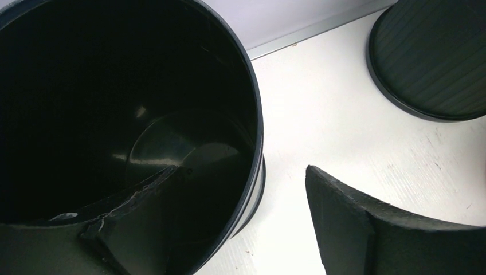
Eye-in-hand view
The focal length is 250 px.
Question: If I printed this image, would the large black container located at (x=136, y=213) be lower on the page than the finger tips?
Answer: yes

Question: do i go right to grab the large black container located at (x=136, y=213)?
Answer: no

